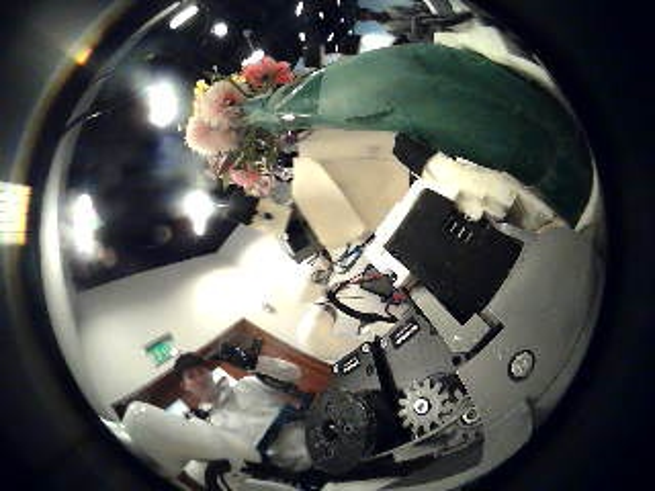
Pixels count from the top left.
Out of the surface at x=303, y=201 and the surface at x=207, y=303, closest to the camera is the surface at x=303, y=201.
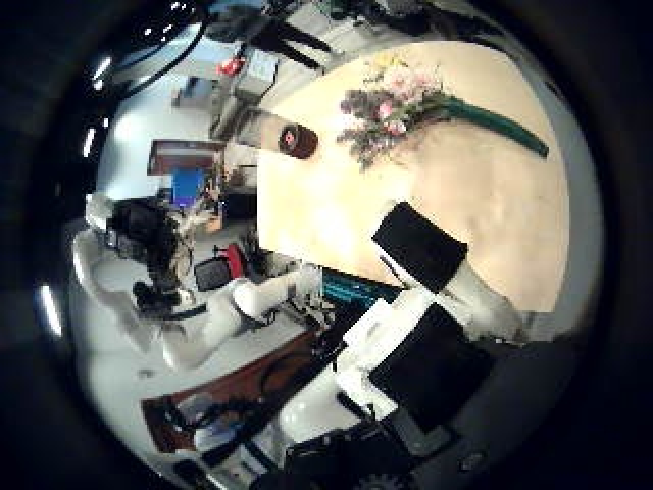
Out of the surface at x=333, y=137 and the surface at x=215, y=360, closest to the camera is the surface at x=333, y=137.
